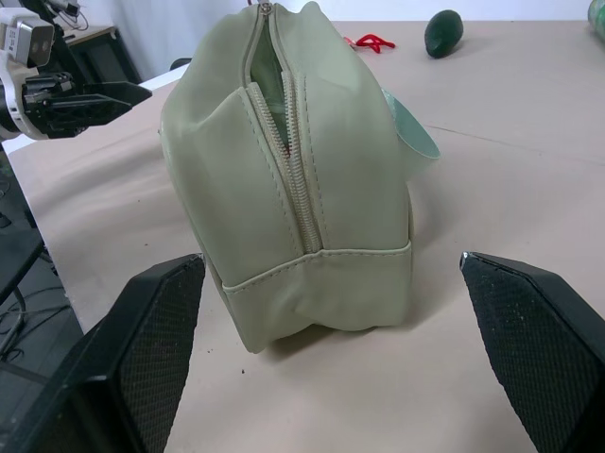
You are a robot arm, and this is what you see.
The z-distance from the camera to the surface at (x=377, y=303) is 0.195 meters.
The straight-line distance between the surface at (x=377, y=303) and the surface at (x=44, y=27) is 0.331 meters.
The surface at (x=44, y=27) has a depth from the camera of 0.295 meters.
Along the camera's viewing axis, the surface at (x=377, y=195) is 0.164 meters out.
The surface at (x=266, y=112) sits 0.159 meters from the camera.
